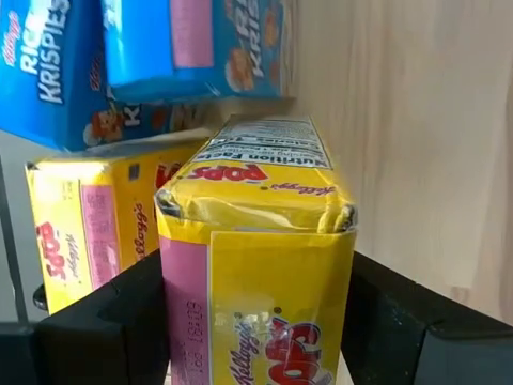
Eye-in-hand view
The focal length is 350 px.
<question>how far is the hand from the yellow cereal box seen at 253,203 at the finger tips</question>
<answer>About 2 inches.</answer>
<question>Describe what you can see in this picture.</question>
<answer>Small yellow Pops and blue Rice Krispies cereal boxes are seen close up against a pale wood-grain surface, with one yellow box between your black gripper fingers.</answer>
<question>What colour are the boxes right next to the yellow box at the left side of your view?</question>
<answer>Blue, plus another yellow one</answer>
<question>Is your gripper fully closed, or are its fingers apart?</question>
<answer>Fingers apart, around a box</answer>
